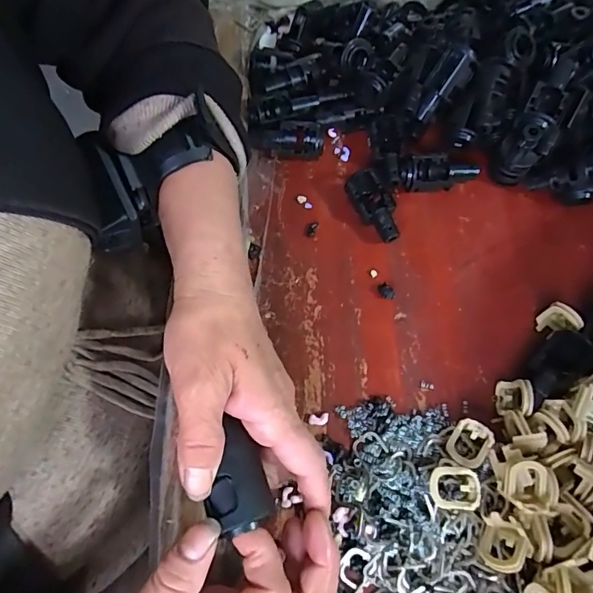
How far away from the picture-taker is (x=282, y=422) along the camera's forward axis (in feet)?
0.679

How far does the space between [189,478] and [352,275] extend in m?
0.173

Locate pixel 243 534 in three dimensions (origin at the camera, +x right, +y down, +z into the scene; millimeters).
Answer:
(-23, 105, 202)

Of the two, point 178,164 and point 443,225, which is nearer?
point 178,164

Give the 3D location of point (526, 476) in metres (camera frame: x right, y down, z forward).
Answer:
(0.121, 0.095, 0.241)

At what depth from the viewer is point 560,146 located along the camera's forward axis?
1.020 ft

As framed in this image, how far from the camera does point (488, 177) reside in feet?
1.127

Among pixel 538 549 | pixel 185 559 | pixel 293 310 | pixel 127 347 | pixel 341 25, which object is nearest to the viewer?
pixel 185 559

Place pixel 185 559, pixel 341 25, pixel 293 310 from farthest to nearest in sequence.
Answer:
pixel 341 25 → pixel 293 310 → pixel 185 559

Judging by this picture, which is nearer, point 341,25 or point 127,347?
point 127,347

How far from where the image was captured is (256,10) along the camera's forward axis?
405 mm

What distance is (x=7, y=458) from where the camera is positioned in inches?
7.04

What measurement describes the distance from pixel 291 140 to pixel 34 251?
0.762 ft

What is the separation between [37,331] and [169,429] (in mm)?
118

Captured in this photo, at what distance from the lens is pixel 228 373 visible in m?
0.202

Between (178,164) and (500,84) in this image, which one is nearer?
(178,164)

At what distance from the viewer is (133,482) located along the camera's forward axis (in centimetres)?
29.0

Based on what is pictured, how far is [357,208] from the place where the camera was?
0.326m

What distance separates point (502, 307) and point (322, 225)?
136 millimetres

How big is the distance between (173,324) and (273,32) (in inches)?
12.38

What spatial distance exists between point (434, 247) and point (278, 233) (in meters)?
0.112

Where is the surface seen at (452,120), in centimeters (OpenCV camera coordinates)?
(11.5, -13.0, 33.8)

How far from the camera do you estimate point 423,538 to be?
9.62 inches
